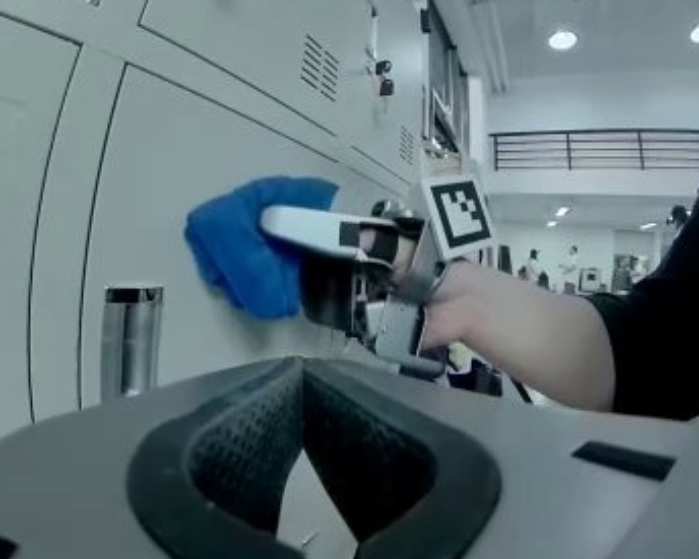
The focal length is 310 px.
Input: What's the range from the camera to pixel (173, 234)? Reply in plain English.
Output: Pixel (173, 234) sits 0.194 m from the camera.
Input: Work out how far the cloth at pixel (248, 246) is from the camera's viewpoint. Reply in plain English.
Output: The photo places the cloth at pixel (248, 246) at a depth of 0.209 m.
